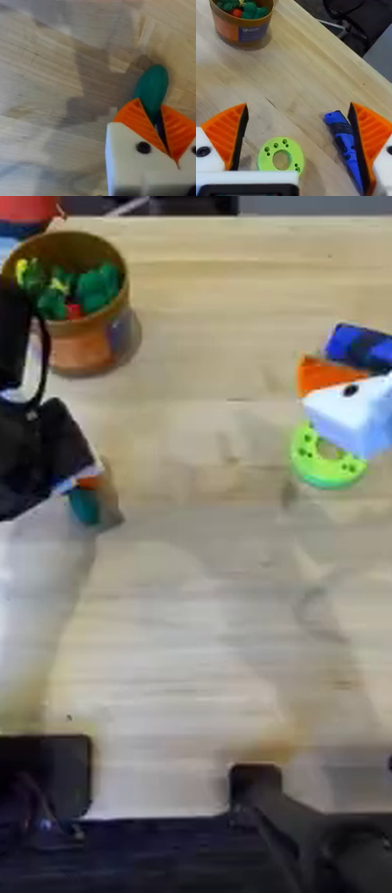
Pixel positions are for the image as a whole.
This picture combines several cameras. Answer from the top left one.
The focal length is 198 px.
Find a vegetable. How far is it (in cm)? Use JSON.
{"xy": [152, 91], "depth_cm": 19.5}
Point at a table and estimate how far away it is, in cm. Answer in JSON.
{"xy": [11, 81], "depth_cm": 17.7}
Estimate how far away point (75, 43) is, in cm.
18.0
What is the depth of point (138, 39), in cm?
19.5
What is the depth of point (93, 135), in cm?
22.2
